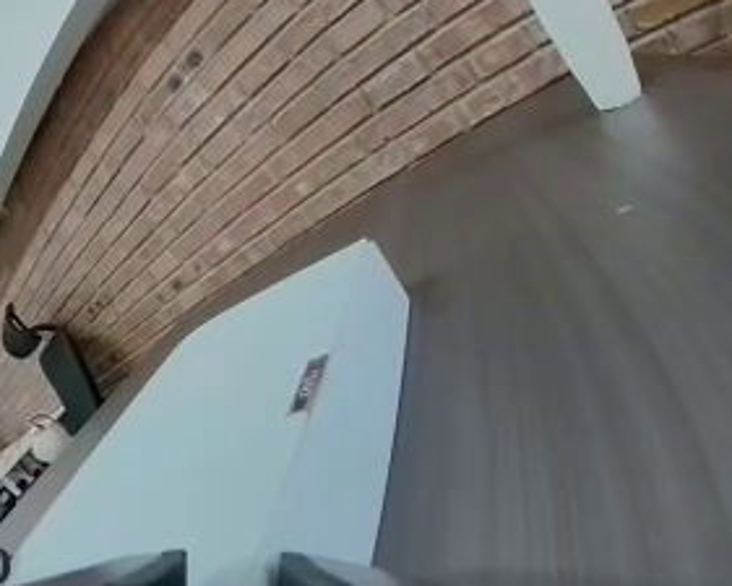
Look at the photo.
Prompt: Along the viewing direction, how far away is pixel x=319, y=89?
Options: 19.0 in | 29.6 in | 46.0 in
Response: 29.6 in

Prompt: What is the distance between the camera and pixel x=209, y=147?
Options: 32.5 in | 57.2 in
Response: 32.5 in

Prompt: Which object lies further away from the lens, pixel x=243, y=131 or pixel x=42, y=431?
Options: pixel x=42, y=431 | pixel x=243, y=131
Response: pixel x=42, y=431

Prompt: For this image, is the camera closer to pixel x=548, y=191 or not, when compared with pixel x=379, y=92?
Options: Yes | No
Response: Yes

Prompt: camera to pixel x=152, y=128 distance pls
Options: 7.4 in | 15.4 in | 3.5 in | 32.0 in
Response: 32.0 in

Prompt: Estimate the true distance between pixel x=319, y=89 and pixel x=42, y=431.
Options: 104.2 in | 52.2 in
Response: 52.2 in

